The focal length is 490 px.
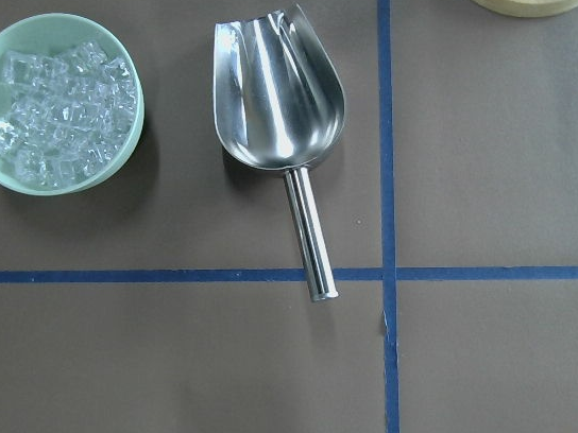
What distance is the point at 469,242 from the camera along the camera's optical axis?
1.250ft

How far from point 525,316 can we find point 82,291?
34.8 centimetres

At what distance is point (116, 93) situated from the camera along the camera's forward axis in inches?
14.68

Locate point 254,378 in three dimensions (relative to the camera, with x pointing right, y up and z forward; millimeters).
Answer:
(-27, -126, 379)

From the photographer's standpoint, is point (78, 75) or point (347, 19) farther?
point (347, 19)

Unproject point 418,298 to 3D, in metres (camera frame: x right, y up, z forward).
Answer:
(0.099, -0.064, 0.378)

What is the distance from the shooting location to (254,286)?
1.270ft

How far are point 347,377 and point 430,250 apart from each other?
0.383 ft

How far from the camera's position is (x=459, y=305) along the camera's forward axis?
0.376 m

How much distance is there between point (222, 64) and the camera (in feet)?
1.254

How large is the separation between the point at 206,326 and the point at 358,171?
172 mm

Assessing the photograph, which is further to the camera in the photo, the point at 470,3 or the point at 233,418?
the point at 470,3

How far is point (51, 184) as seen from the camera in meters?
0.367

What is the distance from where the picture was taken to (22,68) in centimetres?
38.1

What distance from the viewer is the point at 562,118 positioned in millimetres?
388

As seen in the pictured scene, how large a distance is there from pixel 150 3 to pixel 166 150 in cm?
12.8

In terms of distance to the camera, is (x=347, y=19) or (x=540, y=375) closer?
(x=540, y=375)

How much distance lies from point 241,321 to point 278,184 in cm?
11.3

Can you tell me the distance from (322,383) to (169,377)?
0.120 metres

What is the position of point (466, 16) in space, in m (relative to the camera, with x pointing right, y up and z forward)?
(0.144, 0.162, 0.402)

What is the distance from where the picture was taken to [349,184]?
0.392m
